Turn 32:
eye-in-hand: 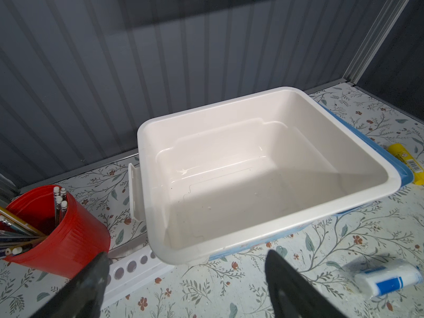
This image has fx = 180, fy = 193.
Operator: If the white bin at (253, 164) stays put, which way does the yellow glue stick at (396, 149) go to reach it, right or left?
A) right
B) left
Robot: B
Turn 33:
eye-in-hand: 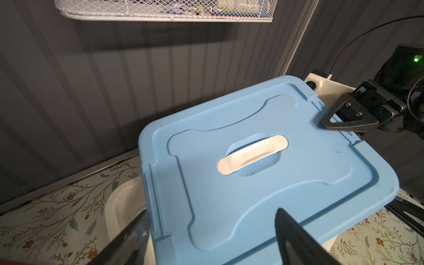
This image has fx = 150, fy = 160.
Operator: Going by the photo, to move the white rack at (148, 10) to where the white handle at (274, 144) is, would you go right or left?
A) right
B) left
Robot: A
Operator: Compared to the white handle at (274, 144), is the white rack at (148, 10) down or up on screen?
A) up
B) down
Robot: A
